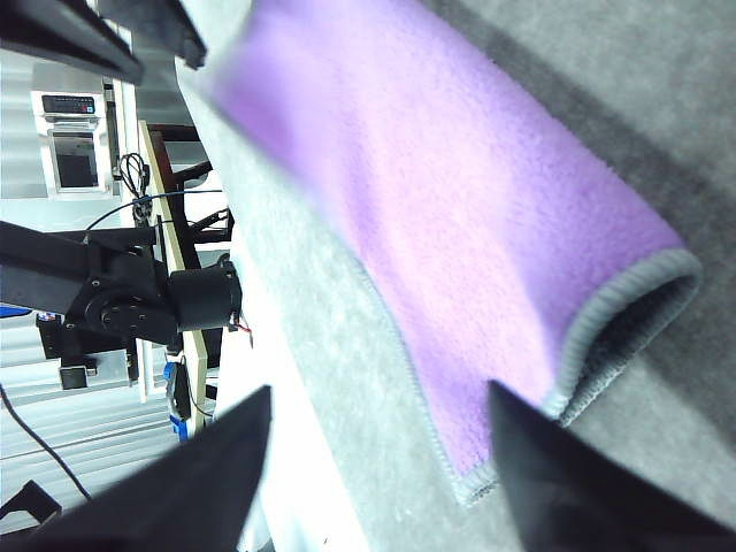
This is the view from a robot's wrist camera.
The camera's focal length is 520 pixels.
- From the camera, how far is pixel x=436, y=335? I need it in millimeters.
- I'd say 186 millimeters.
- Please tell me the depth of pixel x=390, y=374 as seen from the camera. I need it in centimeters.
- The depth is 24.7 centimeters.
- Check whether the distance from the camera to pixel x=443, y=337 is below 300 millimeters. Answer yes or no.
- Yes.
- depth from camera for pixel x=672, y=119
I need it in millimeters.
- 115 millimeters.
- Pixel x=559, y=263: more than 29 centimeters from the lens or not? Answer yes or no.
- No.
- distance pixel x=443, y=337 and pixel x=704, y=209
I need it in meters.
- 0.092 meters
